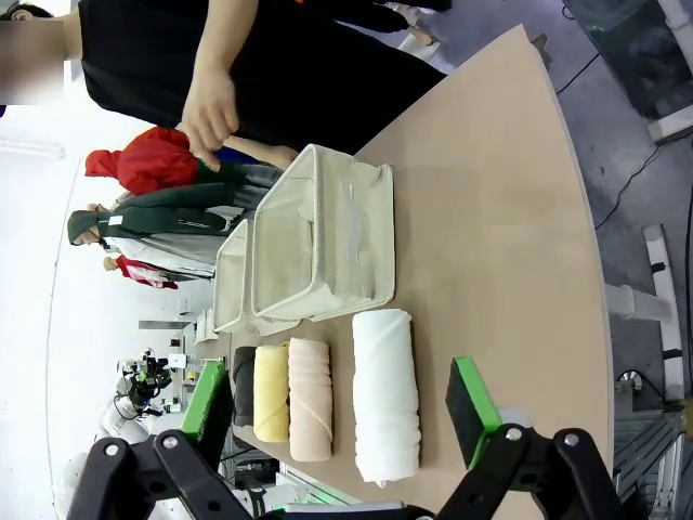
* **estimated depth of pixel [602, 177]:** 108 cm
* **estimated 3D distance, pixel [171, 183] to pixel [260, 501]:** 242 cm
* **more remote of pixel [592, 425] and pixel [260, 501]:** pixel [260, 501]
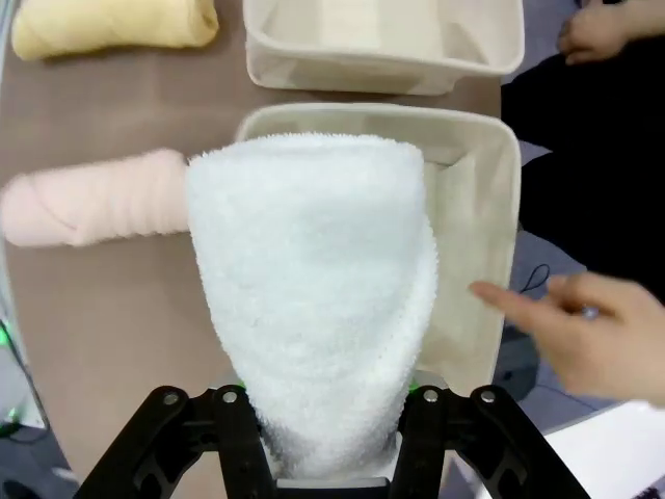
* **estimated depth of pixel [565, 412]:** 167 cm
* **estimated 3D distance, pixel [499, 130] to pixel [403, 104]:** 13 cm
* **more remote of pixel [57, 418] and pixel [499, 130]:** pixel [57, 418]
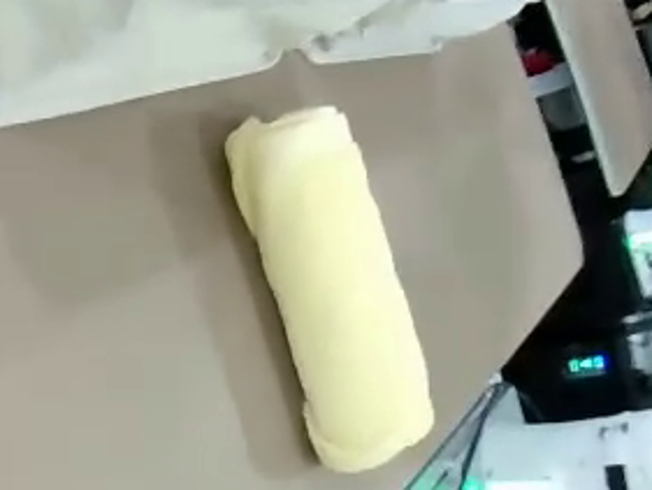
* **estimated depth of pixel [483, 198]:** 85 cm
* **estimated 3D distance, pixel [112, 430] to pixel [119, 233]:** 10 cm
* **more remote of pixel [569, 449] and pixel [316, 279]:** pixel [569, 449]
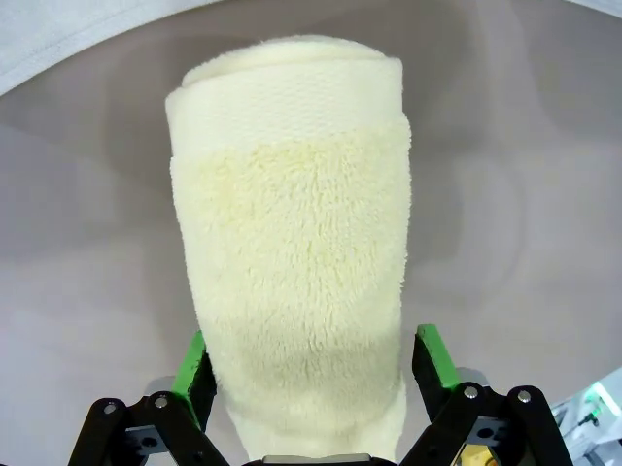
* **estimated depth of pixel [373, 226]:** 9 cm
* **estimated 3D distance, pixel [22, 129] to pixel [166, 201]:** 9 cm
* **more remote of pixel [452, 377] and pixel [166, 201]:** pixel [166, 201]
